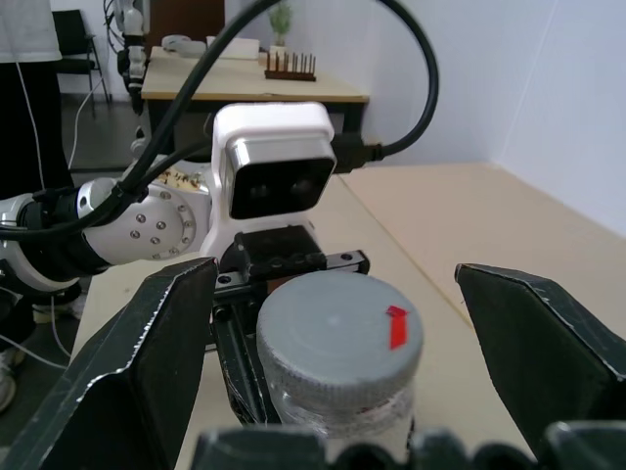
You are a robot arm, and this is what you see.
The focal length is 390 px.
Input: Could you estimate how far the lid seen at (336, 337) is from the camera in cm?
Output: It's roughly 9.9 cm from the lens.
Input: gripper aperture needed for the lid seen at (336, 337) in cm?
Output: Approximately 4.2 cm.
